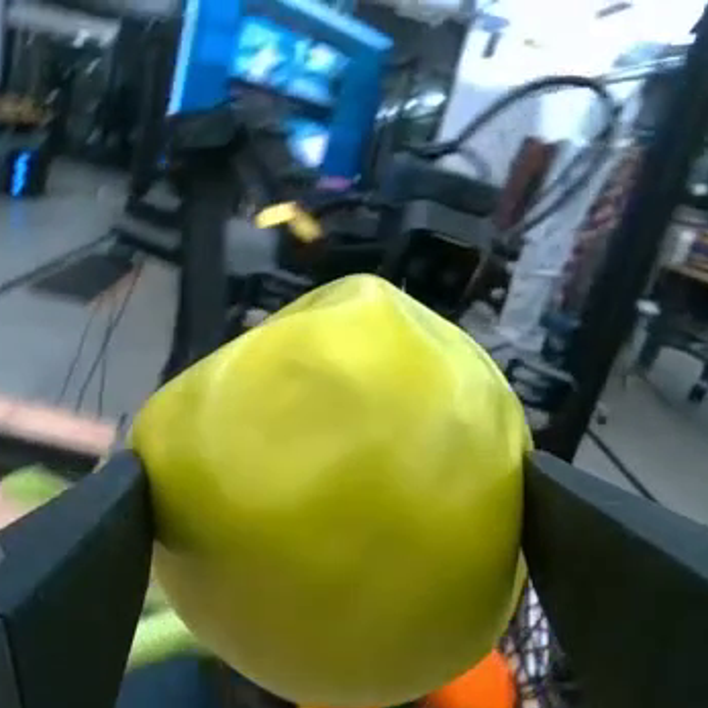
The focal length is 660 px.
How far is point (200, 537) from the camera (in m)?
0.099
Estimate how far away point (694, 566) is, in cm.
6.6
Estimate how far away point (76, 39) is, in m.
5.327
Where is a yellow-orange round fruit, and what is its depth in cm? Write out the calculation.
Location: (333, 441)
Endpoints: (241, 337), (454, 676)
Span in the image = sqrt((454 - 241)**2 + (676 - 337)**2) = 400 px
Physical span ~ 6.3 cm
Distance from the camera = focal length * physical span / span in the image = 660 * 6.3 / 400 = 10.4 cm
